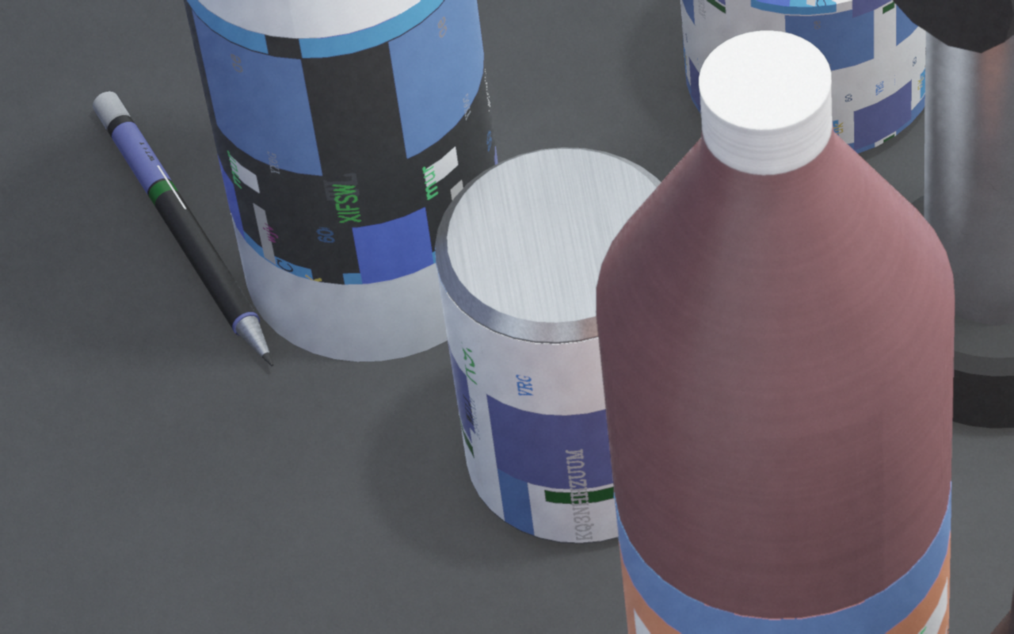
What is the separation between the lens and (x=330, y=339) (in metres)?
1.189

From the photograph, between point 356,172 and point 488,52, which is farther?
point 488,52

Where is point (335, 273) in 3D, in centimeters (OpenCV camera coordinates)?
(-5.4, -1.4, 116.0)

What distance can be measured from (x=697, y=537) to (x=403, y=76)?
0.765ft

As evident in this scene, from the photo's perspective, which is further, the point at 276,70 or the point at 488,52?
the point at 488,52

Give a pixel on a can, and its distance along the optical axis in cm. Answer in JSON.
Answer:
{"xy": [535, 334], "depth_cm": 106.0}

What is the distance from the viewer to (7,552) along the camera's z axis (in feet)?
3.805

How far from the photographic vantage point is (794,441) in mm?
876

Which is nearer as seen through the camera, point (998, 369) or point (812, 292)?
point (812, 292)

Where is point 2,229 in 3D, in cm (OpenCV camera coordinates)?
(-17.0, -3.0, 124.4)

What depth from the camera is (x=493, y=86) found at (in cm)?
126.5

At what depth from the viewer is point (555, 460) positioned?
1105 mm

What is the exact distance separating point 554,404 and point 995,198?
0.145 m

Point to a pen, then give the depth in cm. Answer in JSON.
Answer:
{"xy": [181, 222], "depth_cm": 122.7}

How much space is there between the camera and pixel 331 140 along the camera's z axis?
1.110m

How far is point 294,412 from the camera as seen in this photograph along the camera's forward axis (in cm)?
118.5

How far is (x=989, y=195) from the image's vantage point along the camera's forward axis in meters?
1.091

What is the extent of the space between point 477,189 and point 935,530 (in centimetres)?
21.1

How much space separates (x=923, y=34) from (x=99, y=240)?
0.283 meters
